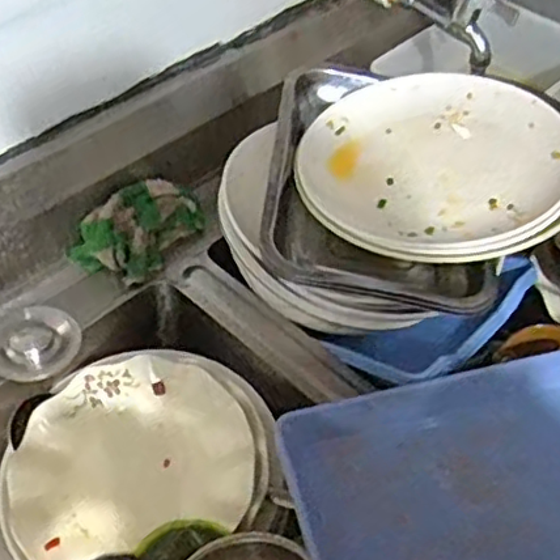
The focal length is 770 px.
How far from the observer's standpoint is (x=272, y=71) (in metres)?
1.121

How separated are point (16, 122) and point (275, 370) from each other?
333 mm

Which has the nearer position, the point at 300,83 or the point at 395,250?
the point at 395,250

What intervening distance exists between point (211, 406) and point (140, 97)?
339 mm

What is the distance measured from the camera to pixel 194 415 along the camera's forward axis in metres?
0.706

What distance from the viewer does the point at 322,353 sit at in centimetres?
73.8

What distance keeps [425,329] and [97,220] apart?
345 millimetres

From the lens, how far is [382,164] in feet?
2.471

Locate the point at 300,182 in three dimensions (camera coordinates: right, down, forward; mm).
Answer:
(19, -91, 725)

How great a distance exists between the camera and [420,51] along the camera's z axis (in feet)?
3.266

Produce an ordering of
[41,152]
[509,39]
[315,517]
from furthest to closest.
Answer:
1. [509,39]
2. [41,152]
3. [315,517]

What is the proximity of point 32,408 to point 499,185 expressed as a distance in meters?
0.478

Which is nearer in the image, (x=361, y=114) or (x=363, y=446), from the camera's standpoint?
(x=363, y=446)

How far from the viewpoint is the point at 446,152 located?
0.761m

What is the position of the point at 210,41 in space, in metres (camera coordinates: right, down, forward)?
(-0.077, -0.262, 0.855)

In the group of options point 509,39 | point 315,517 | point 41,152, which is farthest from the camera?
point 509,39

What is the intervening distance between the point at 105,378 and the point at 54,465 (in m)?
0.091

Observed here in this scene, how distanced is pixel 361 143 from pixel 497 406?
295mm

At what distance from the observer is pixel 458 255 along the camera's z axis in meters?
0.656

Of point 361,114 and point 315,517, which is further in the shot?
point 361,114

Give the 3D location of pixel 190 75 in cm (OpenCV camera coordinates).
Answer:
(-9.8, -22.5, 85.6)

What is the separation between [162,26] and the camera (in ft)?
2.646

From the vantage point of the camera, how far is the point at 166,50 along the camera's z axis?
81.7 centimetres
